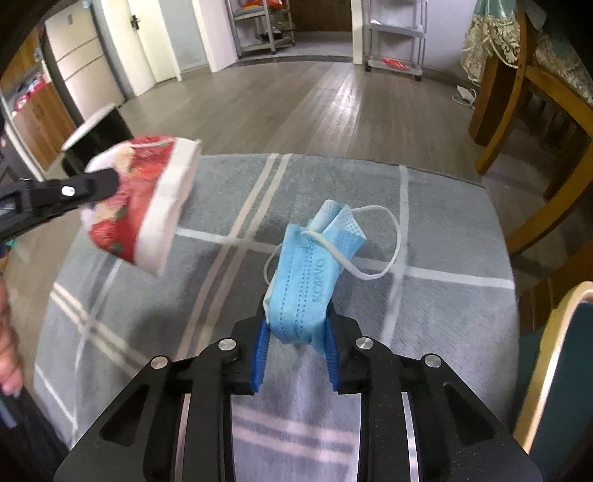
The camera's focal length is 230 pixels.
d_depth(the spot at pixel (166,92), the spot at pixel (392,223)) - 47.4 inches
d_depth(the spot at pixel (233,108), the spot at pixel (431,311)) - 27.9 inches
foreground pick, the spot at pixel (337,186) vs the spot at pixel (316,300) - the spot at pixel (316,300)
